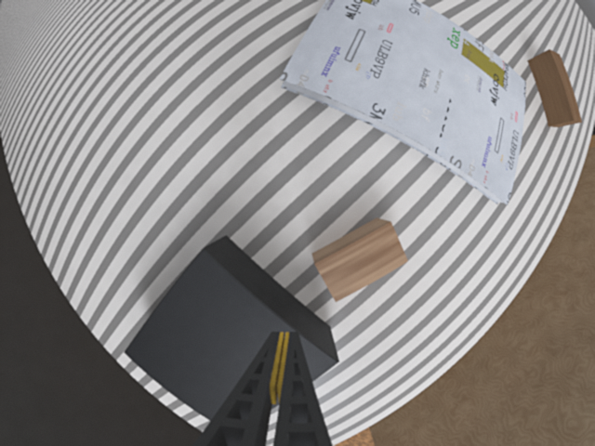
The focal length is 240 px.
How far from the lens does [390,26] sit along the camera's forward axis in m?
0.14

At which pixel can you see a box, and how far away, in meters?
[222, 328], 0.125 meters

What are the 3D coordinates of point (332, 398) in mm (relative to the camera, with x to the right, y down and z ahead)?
(32, 161, 182)

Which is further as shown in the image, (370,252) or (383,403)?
(383,403)

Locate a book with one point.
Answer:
(416, 85)

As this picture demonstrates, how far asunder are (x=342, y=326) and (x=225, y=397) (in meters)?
0.10

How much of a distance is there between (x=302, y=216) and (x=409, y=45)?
15.6 cm

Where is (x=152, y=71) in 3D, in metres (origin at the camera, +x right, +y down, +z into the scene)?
(-0.123, -0.128, 0.152)

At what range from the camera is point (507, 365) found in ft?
1.07

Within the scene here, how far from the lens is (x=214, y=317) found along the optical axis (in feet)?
0.41

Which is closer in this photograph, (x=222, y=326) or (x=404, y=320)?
(x=222, y=326)

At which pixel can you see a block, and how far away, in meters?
(360,257), 0.140 meters

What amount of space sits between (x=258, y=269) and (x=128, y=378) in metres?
0.48

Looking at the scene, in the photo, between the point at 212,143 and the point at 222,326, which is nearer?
the point at 222,326

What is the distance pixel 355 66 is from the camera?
140 millimetres

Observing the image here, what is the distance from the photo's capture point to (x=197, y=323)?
0.409 ft

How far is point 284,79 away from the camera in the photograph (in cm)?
14.1

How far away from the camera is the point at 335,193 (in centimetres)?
16.3

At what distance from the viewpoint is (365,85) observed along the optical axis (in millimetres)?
142
